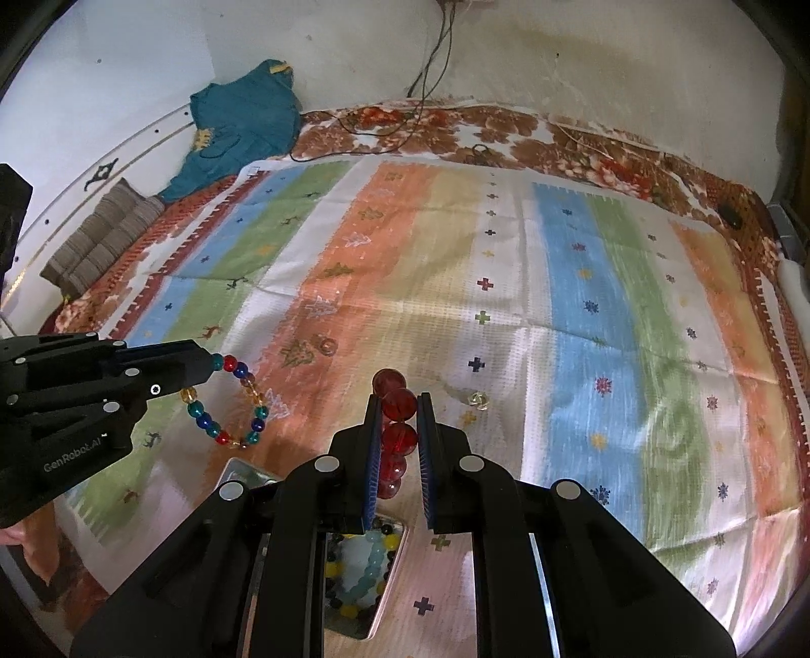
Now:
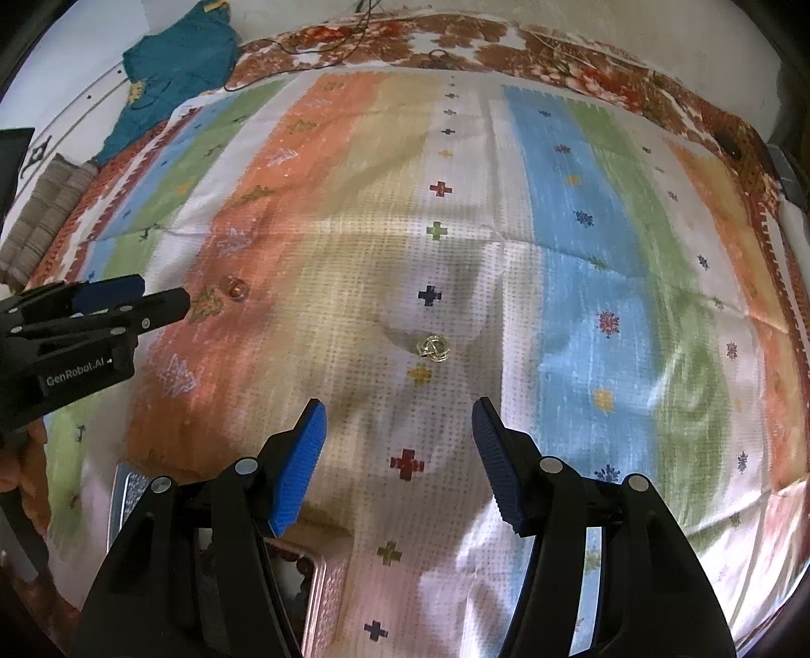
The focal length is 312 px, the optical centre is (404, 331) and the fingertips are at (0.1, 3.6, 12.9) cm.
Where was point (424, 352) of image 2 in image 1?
[472, 402]
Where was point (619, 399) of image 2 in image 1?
[611, 441]
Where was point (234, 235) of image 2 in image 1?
[320, 302]
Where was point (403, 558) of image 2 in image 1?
[451, 544]
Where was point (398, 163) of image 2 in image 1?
[453, 260]
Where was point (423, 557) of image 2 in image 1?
[467, 544]
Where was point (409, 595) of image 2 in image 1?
[454, 575]
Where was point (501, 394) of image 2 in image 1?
[523, 433]
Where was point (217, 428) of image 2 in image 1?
[307, 448]
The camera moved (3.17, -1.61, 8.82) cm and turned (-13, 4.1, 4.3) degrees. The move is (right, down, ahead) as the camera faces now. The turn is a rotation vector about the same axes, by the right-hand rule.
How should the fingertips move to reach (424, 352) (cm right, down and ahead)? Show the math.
Match in image 1: (472, 402)
Lens distortion: too large to triangulate
Estimated depth ≈ 20.4 cm
Right of the camera = (x - centre x) × depth / focal length = (424 - 404) × 20.4 / 312 = 1.3 cm
Down from the camera = (y - centre y) × depth / focal length = (352 - 331) × 20.4 / 312 = 1.4 cm
From the fingertips = (right, down, depth) - fingertips = (1.3, 1.4, 20.4) - (0.1, 3.6, 12.9) = (1.2, -2.2, 7.5) cm
Is that point where the fingertips would close? no
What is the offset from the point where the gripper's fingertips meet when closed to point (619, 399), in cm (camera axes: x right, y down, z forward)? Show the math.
Match in image 1: (611, 441)
Lens distortion: too large to triangulate
Estimated depth ≈ 18.3 cm
Right of the camera ≈ 15.6 cm
Down from the camera ≈ 5.0 cm
From the fingertips = (right, down, depth) - fingertips = (15.6, 5.0, 18.3) - (0.1, 3.6, 12.9) = (15.5, 1.4, 5.4) cm
Is that point where the fingertips would close? no
